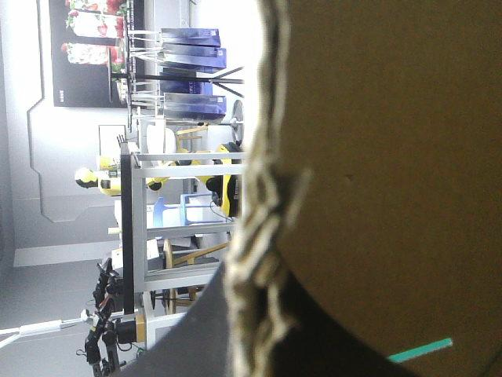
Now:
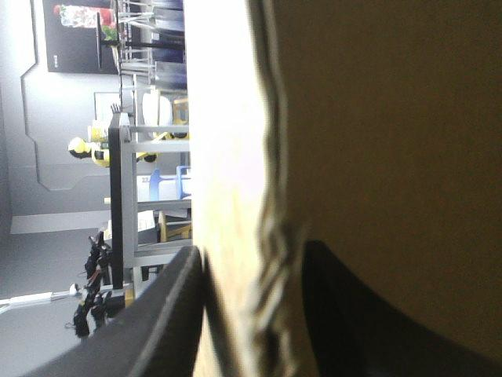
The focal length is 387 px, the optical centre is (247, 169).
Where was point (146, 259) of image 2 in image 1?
[156, 283]
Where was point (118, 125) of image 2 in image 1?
[129, 152]
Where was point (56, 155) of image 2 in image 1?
[60, 186]
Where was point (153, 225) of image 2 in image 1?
[157, 255]
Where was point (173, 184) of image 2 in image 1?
[177, 213]
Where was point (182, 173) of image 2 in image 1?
[185, 201]
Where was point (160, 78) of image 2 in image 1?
[168, 108]
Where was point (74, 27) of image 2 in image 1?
[81, 63]
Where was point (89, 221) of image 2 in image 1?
[93, 252]
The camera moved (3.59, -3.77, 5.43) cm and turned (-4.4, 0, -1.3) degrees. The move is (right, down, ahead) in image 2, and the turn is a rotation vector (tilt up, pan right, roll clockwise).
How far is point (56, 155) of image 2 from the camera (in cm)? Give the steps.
In image 1: (60, 186)
Lens distortion: small
Corrected for the turn = (60, 186) rotated by (4.4, 0, 1.3) degrees = (60, 152)
Disparity in x = 60 − 56 = 4 px, too small to triangulate
Estimated depth ≈ 539.5 cm
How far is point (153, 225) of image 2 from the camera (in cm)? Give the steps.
In image 1: (157, 255)
Lens distortion: small
Corrected for the turn = (157, 255) rotated by (4.4, 0, 1.3) degrees = (157, 222)
Disparity in x = 157 − 153 = 4 px, too small to triangulate
Estimated depth ≈ 360.7 cm
